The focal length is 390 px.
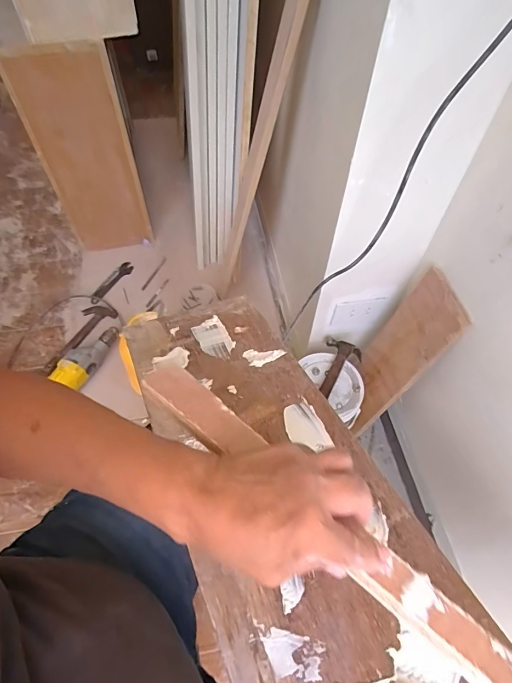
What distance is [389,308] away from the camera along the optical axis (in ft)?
2.905

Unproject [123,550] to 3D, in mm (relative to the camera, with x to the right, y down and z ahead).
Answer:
(-152, 240, 450)

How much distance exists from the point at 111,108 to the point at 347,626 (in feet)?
4.253

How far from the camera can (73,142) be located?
1.201 metres

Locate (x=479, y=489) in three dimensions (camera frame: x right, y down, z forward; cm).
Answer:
(41.2, 27.3, 72.4)

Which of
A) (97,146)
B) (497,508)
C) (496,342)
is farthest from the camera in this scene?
(97,146)

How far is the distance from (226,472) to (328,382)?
627 mm

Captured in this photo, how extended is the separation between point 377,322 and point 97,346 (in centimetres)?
75.0

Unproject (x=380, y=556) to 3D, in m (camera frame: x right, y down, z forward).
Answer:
(0.091, 0.157, 0.286)

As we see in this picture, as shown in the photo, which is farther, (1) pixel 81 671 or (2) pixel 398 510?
(2) pixel 398 510

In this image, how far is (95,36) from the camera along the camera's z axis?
0.946 meters

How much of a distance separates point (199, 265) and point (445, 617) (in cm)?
116.9

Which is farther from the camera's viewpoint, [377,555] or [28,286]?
[28,286]

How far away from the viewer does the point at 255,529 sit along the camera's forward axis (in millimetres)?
248

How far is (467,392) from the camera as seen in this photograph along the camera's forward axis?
700 millimetres

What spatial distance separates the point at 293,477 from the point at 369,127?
504 mm

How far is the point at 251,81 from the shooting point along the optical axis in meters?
0.838

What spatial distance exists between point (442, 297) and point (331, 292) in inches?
8.22

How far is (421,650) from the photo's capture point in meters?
0.312

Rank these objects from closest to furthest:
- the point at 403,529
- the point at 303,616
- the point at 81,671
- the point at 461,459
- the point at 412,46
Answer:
the point at 81,671, the point at 303,616, the point at 403,529, the point at 412,46, the point at 461,459

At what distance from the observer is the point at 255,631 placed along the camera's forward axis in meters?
0.324

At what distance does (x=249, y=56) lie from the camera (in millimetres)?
792

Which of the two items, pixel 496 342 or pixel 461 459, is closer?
pixel 496 342
